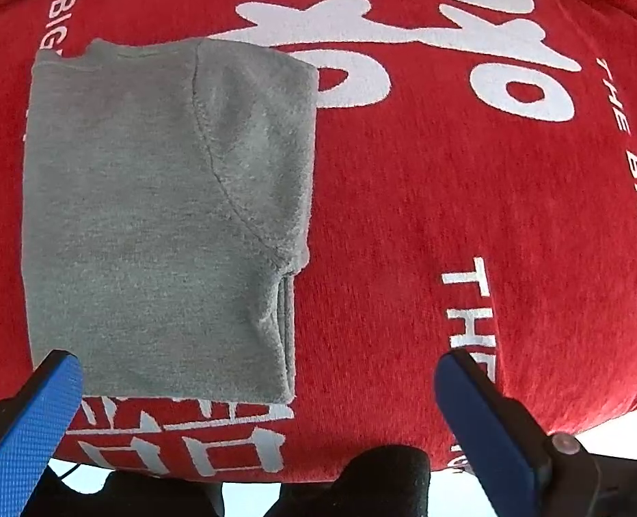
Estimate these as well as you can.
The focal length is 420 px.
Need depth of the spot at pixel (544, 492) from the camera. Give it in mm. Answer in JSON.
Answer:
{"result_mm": 65}
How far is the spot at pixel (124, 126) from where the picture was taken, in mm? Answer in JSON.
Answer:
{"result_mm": 267}
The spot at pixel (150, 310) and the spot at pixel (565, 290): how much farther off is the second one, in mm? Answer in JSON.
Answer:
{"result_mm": 66}
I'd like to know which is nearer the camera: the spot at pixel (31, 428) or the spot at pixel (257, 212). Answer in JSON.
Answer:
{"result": "spot at pixel (31, 428)"}
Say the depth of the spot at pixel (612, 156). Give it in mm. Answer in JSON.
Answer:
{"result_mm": 354}
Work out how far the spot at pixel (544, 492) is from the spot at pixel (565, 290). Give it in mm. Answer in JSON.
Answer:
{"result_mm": 319}
